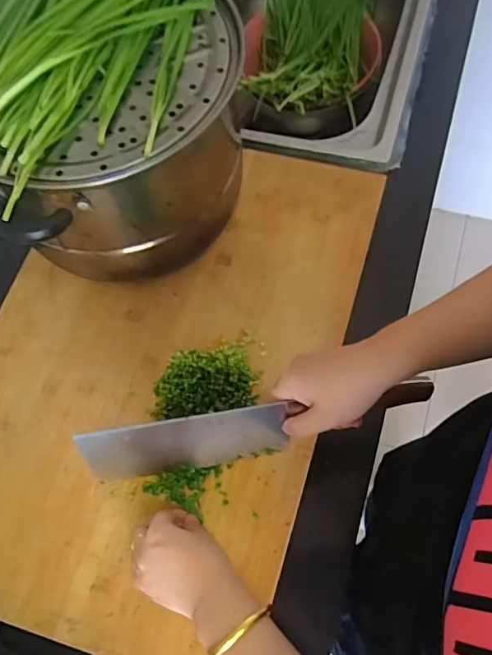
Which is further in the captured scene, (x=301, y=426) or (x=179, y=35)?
(x=179, y=35)

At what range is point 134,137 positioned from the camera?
1.493ft

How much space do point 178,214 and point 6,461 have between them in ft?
0.998

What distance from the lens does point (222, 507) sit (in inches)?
17.95

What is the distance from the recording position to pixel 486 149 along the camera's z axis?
4.534 ft

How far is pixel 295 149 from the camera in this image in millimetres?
694

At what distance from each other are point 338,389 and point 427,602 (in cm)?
22.4

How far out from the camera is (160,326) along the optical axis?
55.8cm

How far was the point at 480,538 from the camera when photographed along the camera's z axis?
0.662 feet

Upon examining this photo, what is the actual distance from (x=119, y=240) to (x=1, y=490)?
27.7 centimetres

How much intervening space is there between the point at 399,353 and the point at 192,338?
255 mm

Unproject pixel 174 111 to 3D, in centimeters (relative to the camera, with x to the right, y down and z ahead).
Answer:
(-6.2, -17.5, 46.6)

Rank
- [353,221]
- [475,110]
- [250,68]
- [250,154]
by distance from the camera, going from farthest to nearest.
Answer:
[475,110]
[250,68]
[250,154]
[353,221]

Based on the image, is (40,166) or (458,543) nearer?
(458,543)

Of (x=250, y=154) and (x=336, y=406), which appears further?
(x=250, y=154)

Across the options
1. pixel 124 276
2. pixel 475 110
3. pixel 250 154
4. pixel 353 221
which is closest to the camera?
pixel 124 276

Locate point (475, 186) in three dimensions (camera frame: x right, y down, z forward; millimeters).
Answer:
(633, -363, 1455)

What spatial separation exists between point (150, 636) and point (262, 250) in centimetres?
43.0

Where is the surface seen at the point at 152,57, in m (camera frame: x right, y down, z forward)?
(-0.084, -0.231, 0.498)

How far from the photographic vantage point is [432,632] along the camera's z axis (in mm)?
381

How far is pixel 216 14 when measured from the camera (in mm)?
511

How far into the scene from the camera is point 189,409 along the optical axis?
0.491m

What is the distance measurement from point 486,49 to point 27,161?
3.733 feet
